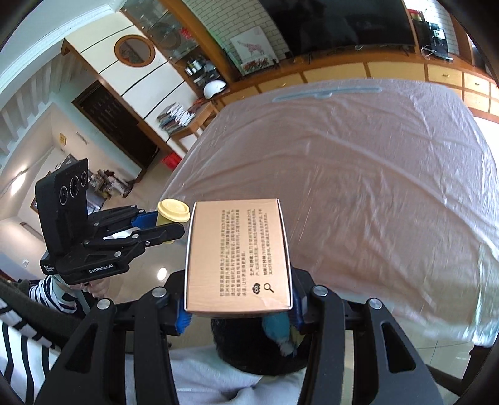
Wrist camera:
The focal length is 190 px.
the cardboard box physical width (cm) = 4.2
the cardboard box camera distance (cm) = 7.3
